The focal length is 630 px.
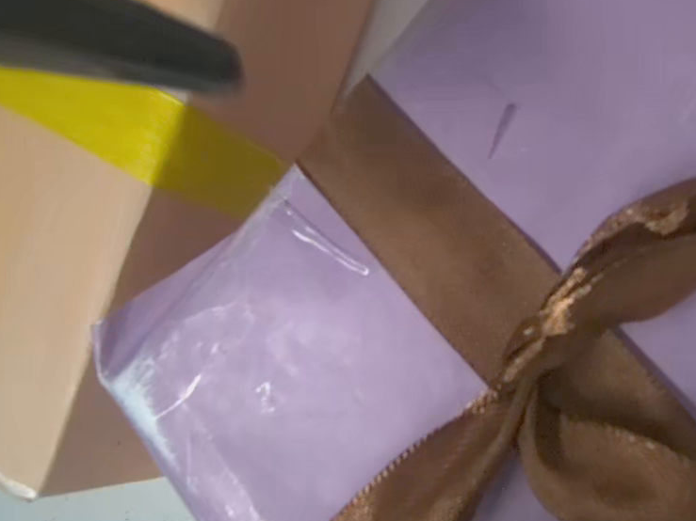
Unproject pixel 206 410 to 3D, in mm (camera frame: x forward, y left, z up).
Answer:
(123, 25, -26)

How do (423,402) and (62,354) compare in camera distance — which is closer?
(423,402)

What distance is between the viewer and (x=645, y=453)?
9.4cm

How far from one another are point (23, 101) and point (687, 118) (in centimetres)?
15.4

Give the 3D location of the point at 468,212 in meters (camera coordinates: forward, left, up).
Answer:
(0.113, -0.023, 0.008)

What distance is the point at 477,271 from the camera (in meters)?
0.11

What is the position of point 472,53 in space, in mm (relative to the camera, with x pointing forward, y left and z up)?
(118, -24, 37)

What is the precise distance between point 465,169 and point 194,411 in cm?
6.6

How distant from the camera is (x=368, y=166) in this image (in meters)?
0.12

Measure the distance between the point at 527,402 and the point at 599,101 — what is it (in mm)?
52

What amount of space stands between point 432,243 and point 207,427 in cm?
5.3

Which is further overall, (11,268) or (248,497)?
(11,268)

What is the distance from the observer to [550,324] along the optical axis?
103mm

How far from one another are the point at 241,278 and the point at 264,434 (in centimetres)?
2.8

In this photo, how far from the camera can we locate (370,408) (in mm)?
114

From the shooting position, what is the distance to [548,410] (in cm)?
10.3

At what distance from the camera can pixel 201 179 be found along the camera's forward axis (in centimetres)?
16.5

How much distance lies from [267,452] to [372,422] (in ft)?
0.07

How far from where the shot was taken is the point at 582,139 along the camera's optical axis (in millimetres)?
109

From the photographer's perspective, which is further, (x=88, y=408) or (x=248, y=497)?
(x=88, y=408)

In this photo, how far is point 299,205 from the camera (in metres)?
0.12
